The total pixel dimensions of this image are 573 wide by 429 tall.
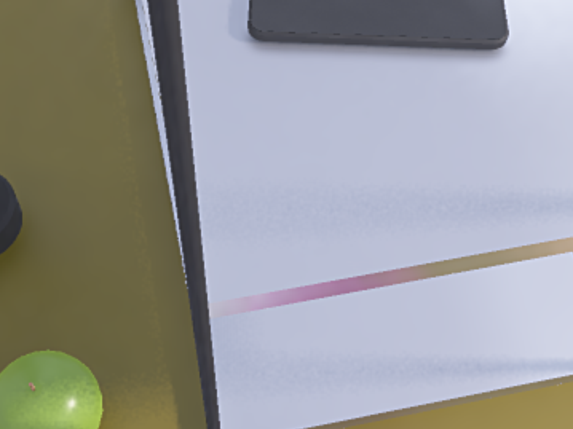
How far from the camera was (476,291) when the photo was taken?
0.69 metres

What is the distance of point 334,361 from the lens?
65.8cm

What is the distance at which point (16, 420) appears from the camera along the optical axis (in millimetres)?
571

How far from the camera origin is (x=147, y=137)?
2.585 feet

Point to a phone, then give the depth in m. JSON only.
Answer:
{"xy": [382, 2], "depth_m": 0.532}
